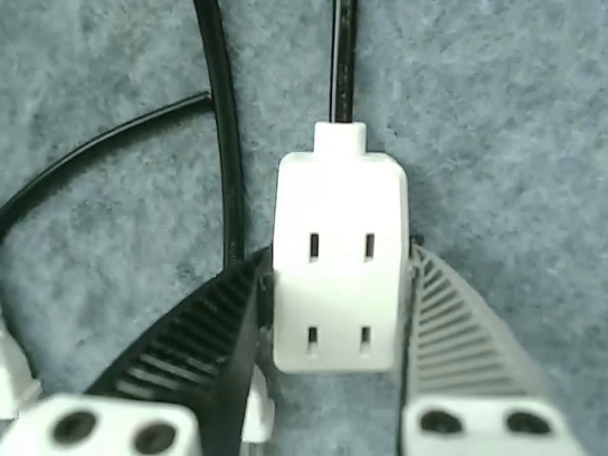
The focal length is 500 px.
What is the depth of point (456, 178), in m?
0.121
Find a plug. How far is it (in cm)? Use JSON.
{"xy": [341, 235], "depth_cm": 11.2}
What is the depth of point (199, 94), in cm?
12.0
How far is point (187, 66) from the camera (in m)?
0.120
